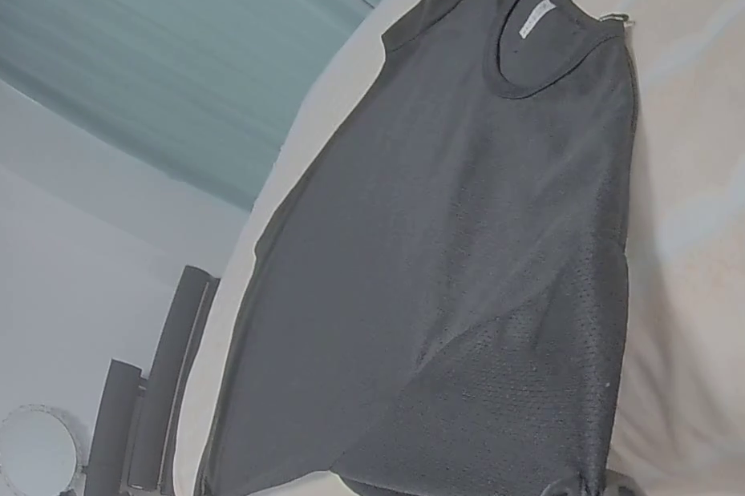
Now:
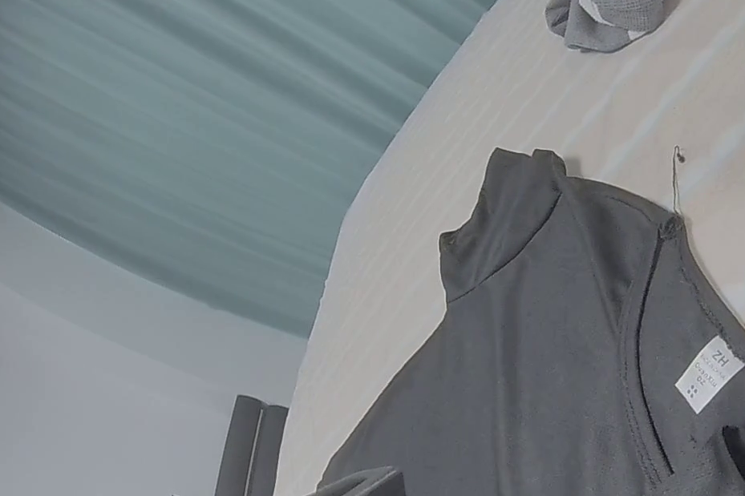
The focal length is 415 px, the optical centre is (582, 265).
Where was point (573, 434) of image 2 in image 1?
[426, 170]
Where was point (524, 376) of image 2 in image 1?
[407, 143]
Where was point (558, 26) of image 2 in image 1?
out of view
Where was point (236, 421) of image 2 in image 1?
[181, 292]
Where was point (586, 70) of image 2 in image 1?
out of view
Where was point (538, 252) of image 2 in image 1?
[445, 58]
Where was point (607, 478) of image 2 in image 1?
[437, 192]
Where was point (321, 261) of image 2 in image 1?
[283, 138]
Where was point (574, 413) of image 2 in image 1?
[432, 155]
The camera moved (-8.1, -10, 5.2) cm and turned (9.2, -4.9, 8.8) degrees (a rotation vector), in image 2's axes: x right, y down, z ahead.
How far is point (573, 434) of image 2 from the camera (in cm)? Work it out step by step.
Same point in image 1: (426, 170)
Lens distortion: too large to triangulate
Depth by eye ≈ 22.4 cm
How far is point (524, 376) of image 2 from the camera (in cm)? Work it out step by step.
Same point in image 1: (407, 143)
Lens distortion: too large to triangulate
Depth by eye ≈ 27.5 cm
